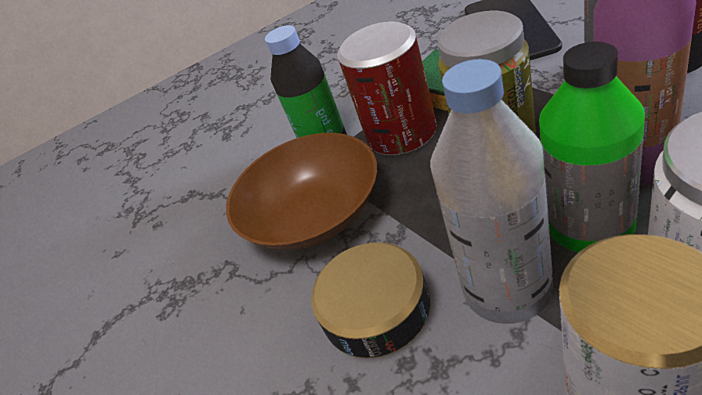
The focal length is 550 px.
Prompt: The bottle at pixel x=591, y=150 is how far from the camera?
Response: About 33.7 centimetres.

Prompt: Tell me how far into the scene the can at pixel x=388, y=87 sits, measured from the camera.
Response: About 49.1 centimetres.

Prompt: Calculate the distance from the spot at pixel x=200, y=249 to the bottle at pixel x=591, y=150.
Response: About 36.3 centimetres.

